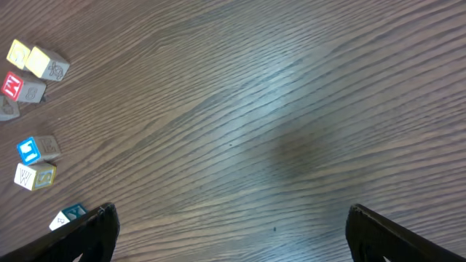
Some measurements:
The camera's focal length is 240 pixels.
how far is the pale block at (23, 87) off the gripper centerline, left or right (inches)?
left by 10.8in
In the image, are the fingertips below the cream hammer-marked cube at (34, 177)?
yes
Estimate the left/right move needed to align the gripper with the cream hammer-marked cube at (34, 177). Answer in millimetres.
left by 261mm
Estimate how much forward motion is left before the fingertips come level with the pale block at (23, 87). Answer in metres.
around 0.229m
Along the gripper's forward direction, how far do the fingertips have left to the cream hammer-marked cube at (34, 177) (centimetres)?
around 18.1cm
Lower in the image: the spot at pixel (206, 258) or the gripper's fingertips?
the spot at pixel (206, 258)
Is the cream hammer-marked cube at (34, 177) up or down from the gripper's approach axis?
down
